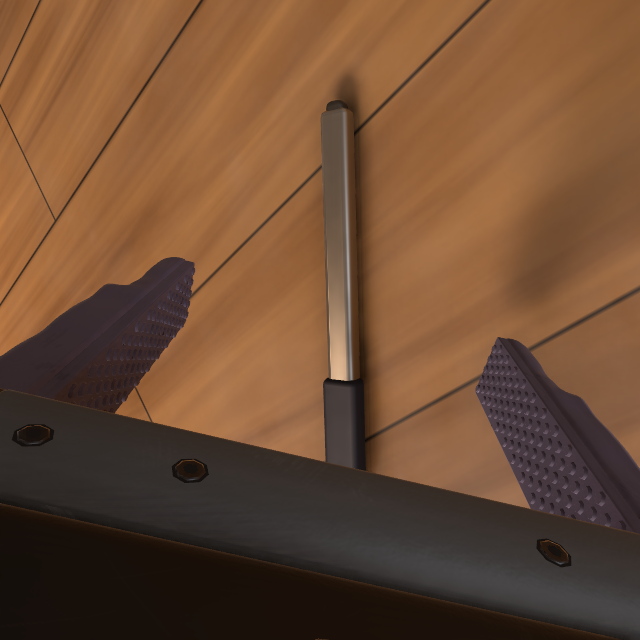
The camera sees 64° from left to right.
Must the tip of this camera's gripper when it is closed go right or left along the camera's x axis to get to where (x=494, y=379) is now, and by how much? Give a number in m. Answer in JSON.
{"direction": "right", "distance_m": 0.054}

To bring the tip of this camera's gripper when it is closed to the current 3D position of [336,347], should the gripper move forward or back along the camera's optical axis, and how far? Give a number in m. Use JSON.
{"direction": "forward", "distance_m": 0.051}

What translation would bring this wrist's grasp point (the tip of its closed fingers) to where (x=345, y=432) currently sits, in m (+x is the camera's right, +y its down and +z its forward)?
(0.005, 0.049, 0.051)

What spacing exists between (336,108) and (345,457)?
0.521 ft

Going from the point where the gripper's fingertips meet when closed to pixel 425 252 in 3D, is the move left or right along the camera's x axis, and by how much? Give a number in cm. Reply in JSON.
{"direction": "right", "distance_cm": 3.8}

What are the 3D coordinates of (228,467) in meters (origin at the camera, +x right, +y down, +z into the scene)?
(-0.012, 0.020, 0.069)

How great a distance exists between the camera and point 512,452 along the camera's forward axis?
15.1 cm

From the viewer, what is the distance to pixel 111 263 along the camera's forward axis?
337 mm

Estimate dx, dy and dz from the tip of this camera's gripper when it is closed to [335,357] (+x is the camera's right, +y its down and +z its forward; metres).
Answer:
(0.000, 0.014, 0.052)

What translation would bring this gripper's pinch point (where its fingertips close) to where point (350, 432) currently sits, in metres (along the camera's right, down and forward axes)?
(0.007, 0.049, 0.050)

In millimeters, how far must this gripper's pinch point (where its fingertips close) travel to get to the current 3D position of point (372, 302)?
53

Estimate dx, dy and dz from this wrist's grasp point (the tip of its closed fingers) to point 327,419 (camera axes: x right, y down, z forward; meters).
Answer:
(-0.004, 0.044, 0.056)

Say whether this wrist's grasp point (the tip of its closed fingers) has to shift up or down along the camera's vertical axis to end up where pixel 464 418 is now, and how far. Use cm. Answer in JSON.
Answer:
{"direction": "down", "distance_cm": 3.9}

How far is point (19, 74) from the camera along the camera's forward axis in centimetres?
37.1

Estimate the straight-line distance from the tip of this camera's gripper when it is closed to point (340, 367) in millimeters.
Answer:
54

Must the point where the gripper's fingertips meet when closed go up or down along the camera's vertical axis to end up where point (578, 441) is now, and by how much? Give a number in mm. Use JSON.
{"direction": "down", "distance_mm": 26}

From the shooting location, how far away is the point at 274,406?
274 millimetres

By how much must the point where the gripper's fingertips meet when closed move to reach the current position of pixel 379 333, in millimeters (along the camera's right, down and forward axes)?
(20, 3, 49)
